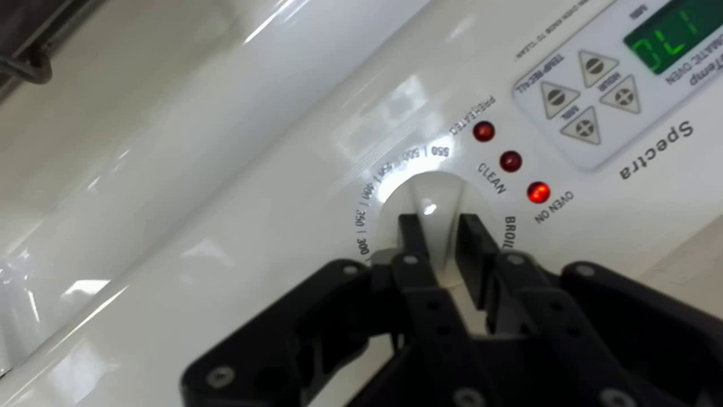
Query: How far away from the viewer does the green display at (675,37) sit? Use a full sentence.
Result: From where the picture was taken, the green display at (675,37) is about 17.7 cm away.
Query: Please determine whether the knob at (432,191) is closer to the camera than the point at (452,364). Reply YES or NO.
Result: NO
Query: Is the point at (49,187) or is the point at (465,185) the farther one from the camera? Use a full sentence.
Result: Of the pair the point at (49,187) and the point at (465,185), the one farther out is the point at (49,187).
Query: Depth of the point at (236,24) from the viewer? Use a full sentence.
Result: As far as I can tell, the point at (236,24) is 28.2 cm from the camera.
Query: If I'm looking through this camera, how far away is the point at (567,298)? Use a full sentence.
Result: The point at (567,298) lies at roughly 10.3 cm from the camera.
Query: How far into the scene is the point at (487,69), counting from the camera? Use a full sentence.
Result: From where the picture was taken, the point at (487,69) is about 18.5 cm away.
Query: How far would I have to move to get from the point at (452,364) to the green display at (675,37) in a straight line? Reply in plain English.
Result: Straight-line distance, the point at (452,364) to the green display at (675,37): 18.3 cm.
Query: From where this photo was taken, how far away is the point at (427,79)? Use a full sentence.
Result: The point at (427,79) lies at roughly 18.9 cm from the camera.
